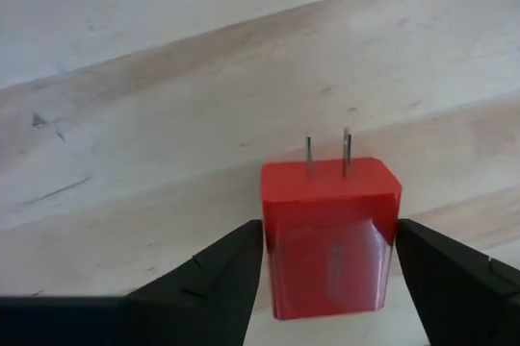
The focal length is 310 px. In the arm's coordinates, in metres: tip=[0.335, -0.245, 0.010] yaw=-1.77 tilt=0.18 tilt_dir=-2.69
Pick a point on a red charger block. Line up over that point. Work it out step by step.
Red charger block: at (328, 240)
Spot straight below the gripper: (332, 230)
Offset right in the image: about -0.003 m
Offset up in the image: about 0.003 m
Image right, in the arm's axes = (cos(yaw), sin(yaw)) = (cos(-1.77), sin(-1.77)) = (-0.198, -0.980)
Image up, in the arm's axes = (-sin(yaw), cos(yaw)) = (0.980, -0.198)
Move = offset right * image right + offset up * image up = -0.003 * (-0.198, -0.980) + 0.003 * (0.980, -0.198) = (0.004, 0.002) m
Target = tip + move = (0.335, -0.245) + (0.004, 0.002) = (0.339, -0.243) m
Distance to move = sqrt(0.004^2 + 0.002^2) = 0.004 m
Lined up already (within 0.02 m)? 0.004 < 0.02, so yes
